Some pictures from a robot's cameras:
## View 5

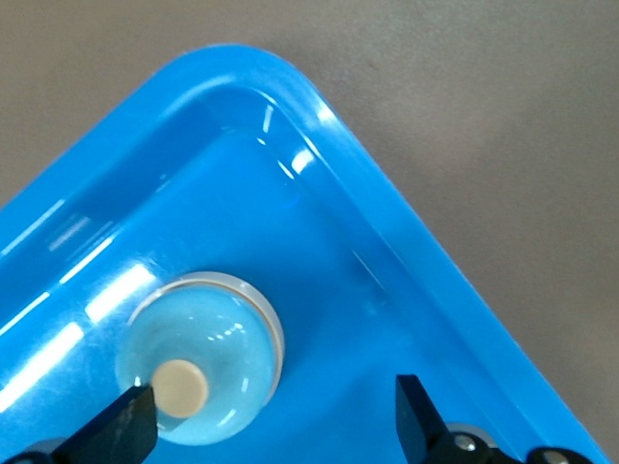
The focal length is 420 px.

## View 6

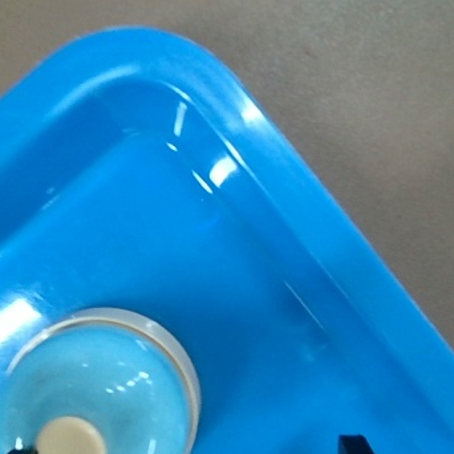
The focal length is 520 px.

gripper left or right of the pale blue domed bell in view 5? right
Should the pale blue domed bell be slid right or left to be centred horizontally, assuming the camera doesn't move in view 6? right
